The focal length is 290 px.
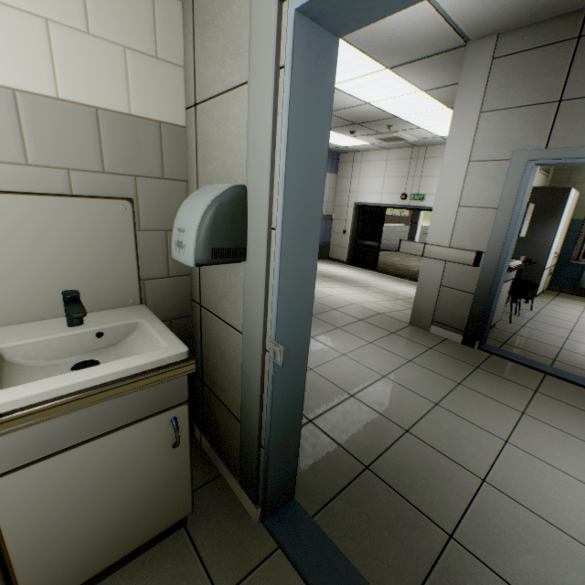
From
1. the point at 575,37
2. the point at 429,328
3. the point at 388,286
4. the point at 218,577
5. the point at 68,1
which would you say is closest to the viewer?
the point at 68,1

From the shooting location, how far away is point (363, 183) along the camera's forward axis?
1005 centimetres

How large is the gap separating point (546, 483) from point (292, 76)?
2573mm

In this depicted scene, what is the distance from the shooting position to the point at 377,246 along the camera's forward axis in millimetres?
10188

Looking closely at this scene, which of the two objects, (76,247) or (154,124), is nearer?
(76,247)

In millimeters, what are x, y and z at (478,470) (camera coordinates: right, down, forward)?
(1180, 1128, 1855)

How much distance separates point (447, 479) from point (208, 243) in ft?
6.38

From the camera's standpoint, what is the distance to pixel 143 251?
4.82 ft

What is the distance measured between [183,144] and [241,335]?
3.25 feet

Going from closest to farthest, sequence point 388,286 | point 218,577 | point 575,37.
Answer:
point 218,577 → point 575,37 → point 388,286

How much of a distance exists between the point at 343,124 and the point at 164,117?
20.9 ft

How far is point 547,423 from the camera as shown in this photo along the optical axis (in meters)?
2.33

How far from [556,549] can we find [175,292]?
2336mm

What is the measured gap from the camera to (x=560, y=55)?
2660 mm

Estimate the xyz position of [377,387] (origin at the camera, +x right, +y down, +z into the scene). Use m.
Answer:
(0.76, 0.85, 2.64)

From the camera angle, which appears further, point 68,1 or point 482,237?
point 482,237

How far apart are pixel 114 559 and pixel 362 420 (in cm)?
162

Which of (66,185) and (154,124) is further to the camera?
(154,124)

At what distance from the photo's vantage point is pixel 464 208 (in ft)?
11.2

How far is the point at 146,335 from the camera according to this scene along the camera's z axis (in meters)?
1.25

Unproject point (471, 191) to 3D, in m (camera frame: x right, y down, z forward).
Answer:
(2.04, -1.15, 3.34)

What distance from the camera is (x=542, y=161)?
2852mm

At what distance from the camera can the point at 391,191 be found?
9328 mm
